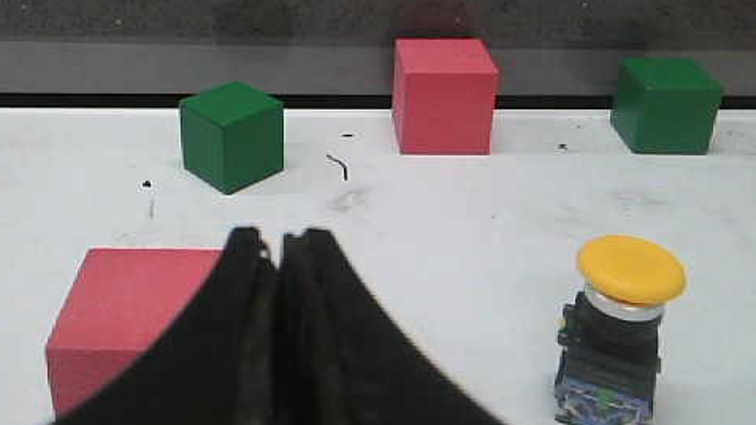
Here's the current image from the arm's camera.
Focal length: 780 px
Q1. To put the green cube at [230, 126] on the opposite side of the pink cube at [444, 78] in the camera's view, should it be moved left or right?
(1) left
(2) right
A1. (2) right

Q2. Picture this frame reflected across its horizontal center line. On which side of the pink cube at [444, 78], left or right, does the green cube at [230, 126] land?
(1) right
(2) left
A2. (2) left

